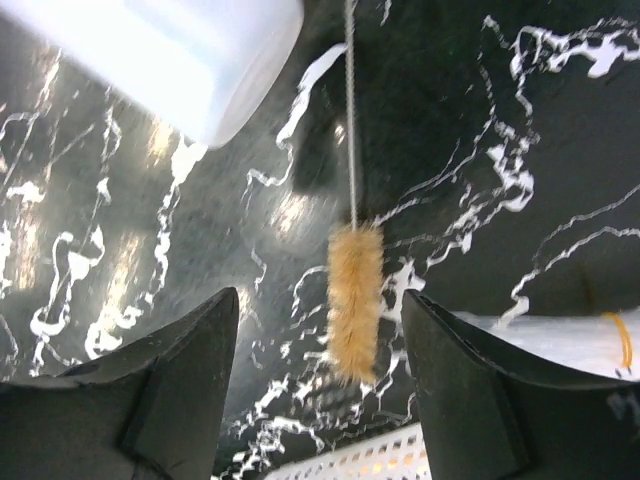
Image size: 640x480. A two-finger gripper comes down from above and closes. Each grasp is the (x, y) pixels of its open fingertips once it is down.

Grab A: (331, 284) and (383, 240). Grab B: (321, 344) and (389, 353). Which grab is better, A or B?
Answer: B

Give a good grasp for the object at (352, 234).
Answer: [[311, 292], [400, 300]]

